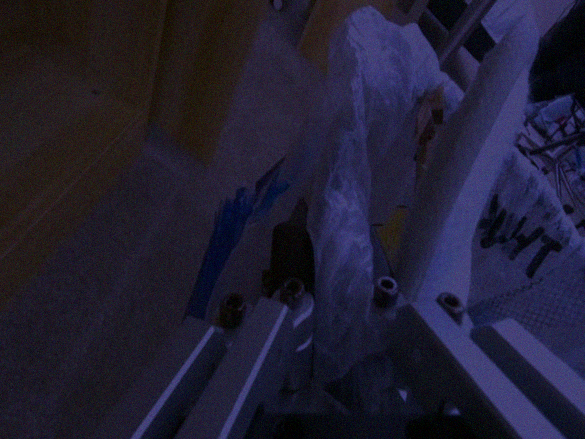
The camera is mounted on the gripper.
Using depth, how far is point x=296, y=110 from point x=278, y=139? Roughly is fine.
17 cm
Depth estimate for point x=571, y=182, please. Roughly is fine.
228 cm, roughly.
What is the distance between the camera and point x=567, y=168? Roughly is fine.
Roughly 232 cm.
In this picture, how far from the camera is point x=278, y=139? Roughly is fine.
Approximately 89 cm.
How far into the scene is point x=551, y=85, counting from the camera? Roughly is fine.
Maybe 180 cm.
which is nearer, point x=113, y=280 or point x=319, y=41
point x=113, y=280
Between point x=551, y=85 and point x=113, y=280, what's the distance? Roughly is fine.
About 241 cm, straight-line.
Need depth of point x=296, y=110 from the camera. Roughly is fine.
Roughly 101 cm from the viewpoint.
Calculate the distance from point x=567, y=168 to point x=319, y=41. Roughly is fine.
Approximately 241 cm.
